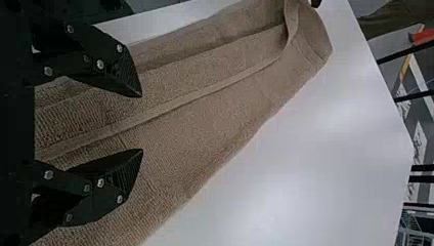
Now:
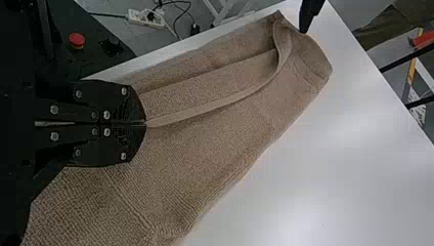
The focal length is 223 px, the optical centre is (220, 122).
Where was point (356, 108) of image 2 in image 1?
[349, 93]
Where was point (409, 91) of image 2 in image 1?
[399, 87]
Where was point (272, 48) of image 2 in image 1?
[280, 23]
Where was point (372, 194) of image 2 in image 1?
[349, 173]
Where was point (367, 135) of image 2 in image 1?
[355, 121]
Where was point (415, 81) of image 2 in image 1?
[406, 77]
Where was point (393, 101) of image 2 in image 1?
[383, 92]
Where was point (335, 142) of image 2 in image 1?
[324, 123]
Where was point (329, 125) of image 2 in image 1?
[321, 106]
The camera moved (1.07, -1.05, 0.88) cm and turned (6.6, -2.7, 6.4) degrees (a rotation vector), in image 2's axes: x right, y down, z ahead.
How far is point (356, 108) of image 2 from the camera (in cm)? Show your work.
Same point in image 1: (349, 93)
Lens distortion: small
Corrected for the turn = (349, 93) rotated by (-6.6, 2.7, -6.4) degrees = (359, 103)
Disparity in y = 103 - 108 = -5 px, too small to triangulate
Depth by eye ≈ 49.6 cm
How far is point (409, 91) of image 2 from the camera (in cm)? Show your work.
Same point in image 1: (399, 87)
Lens distortion: small
Corrected for the turn = (399, 87) rotated by (-6.6, 2.7, -6.4) degrees = (410, 91)
Disparity in x = 410 - 409 = 1 px, too small to triangulate
Depth by eye ≈ 314.3 cm
